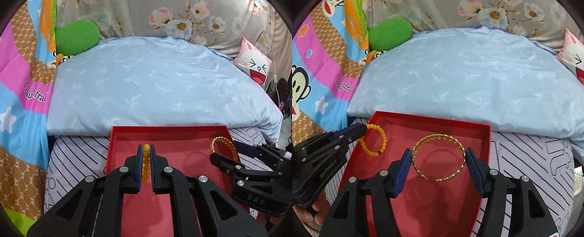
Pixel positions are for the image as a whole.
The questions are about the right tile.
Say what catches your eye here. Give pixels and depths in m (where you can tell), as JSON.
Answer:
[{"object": "gold open cuff bangle", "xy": [438, 137]}, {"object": "red tray", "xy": [486, 144], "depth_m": 0.158}, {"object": "striped sheet", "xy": [520, 160], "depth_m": 0.154}]

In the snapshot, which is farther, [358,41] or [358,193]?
[358,41]

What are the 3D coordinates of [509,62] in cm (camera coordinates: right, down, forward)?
(24.1, -19.4, 29.5)

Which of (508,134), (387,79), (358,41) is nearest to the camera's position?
(508,134)

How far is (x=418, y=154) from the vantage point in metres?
0.20

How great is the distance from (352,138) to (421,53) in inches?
16.96

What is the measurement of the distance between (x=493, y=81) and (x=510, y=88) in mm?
45

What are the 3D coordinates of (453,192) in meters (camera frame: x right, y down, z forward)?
(0.025, 0.116, 0.151)

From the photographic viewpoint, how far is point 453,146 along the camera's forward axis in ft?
0.66

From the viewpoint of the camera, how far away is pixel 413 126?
22.9cm

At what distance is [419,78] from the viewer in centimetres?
29.7

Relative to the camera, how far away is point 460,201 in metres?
0.14

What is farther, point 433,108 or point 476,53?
point 476,53

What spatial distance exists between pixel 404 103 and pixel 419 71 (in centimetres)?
13.3

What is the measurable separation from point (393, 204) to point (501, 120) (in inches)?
9.64

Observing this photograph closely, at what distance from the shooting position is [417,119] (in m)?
0.21

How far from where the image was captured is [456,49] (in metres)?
0.40

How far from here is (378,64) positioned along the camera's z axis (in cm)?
46.6
